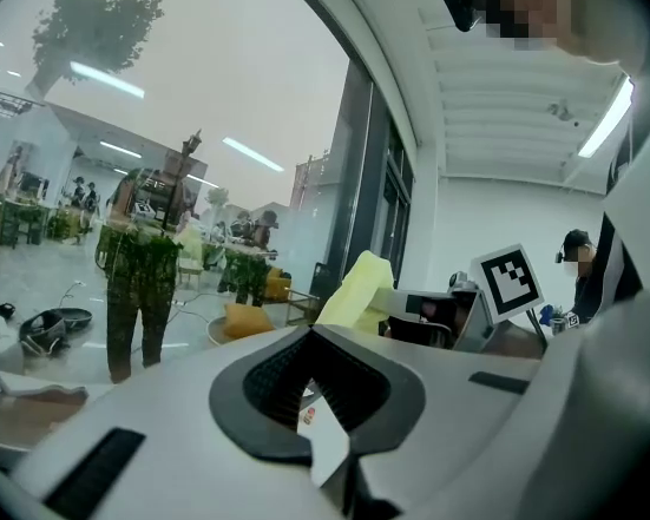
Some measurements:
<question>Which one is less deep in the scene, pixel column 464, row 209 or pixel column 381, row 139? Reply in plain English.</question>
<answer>It looks like pixel column 381, row 139 is nearer.</answer>
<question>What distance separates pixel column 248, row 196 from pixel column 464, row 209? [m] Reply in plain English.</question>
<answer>~2.850 metres</answer>
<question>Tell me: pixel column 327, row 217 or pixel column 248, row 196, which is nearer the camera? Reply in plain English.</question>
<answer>That's pixel column 248, row 196.</answer>
